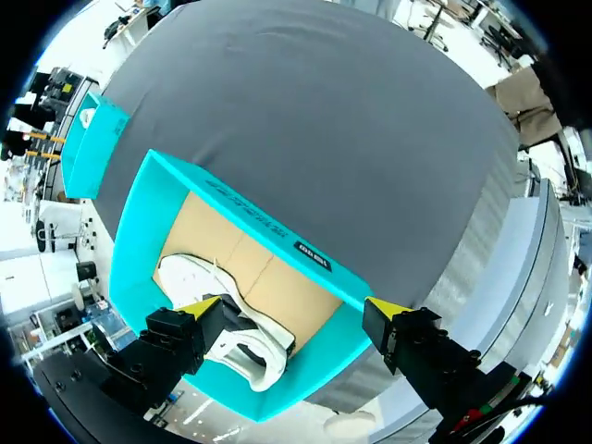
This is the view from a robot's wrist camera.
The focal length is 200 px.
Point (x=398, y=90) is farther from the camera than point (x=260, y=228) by 0.08 m.
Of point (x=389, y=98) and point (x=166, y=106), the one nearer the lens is point (x=389, y=98).
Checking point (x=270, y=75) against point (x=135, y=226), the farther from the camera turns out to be point (x=270, y=75).
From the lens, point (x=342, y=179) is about 0.31 m away.
